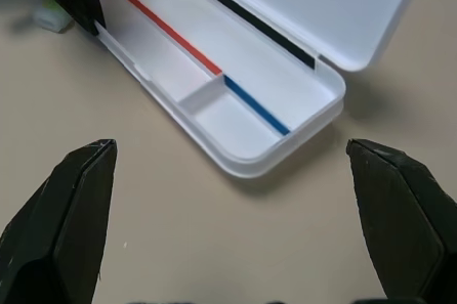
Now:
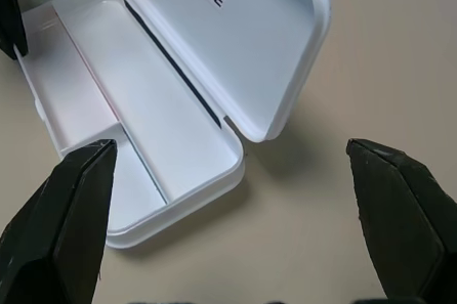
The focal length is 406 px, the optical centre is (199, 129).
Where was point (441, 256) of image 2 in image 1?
on the gripper
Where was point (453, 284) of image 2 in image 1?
on the gripper
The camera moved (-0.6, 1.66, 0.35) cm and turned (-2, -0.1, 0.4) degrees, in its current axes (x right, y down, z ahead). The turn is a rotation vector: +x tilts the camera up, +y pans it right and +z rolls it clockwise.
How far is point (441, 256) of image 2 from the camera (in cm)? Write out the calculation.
In image 1: it moves with the camera, so can't triangulate
Estimated depth ≈ 7.4 cm
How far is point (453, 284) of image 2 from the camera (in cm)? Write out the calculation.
In image 1: it moves with the camera, so can't triangulate
Estimated depth ≈ 7.5 cm
